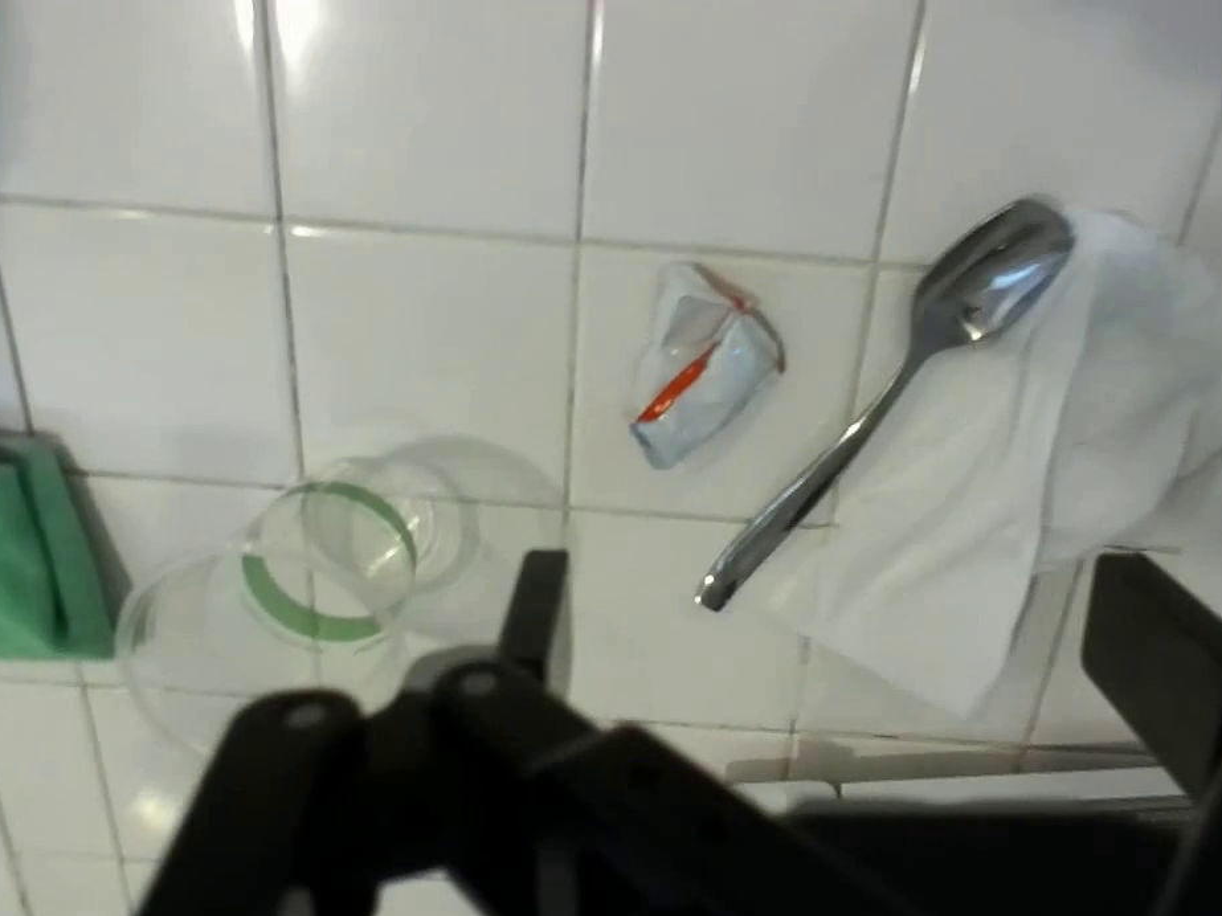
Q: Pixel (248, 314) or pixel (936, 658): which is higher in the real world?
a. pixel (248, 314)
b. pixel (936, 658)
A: b
